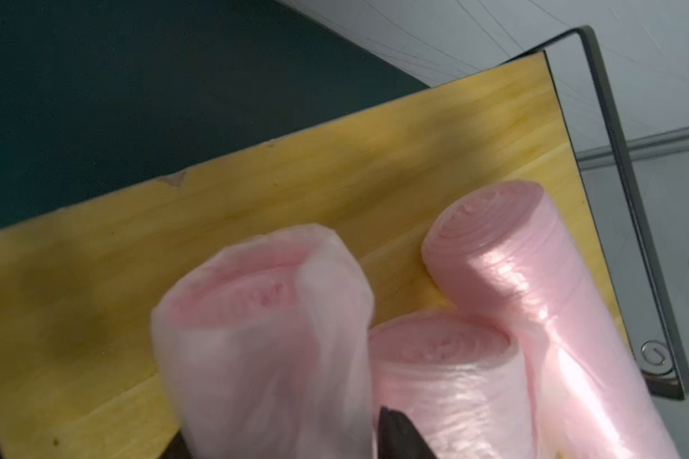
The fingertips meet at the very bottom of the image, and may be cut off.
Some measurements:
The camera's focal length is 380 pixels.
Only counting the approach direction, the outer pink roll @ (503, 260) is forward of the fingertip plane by 4.5 centimetres.
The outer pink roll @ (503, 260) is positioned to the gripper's right.
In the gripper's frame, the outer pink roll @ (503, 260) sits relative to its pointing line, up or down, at 1.8 centimetres up.
